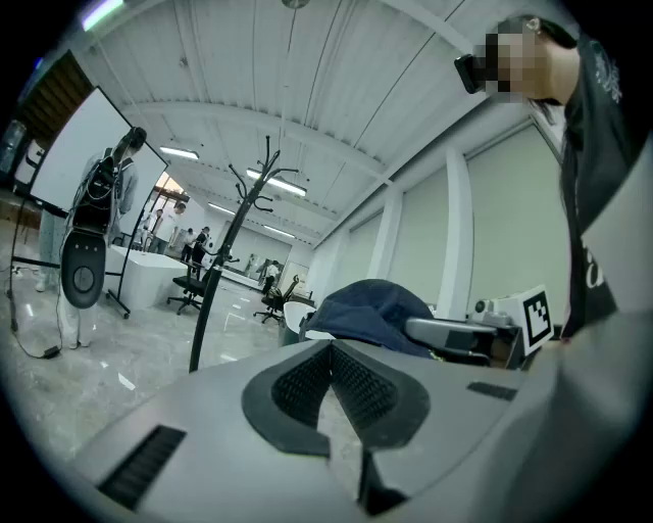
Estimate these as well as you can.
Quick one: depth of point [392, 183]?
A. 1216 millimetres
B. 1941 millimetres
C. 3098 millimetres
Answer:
B. 1941 millimetres
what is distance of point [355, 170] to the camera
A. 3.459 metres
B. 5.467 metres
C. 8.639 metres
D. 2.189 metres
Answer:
D. 2.189 metres
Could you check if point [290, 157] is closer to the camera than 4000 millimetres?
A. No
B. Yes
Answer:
B. Yes
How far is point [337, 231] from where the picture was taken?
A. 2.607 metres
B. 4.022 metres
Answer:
B. 4.022 metres
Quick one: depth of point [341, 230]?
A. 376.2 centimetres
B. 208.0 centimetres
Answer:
A. 376.2 centimetres
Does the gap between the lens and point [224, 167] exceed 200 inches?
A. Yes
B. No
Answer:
B. No
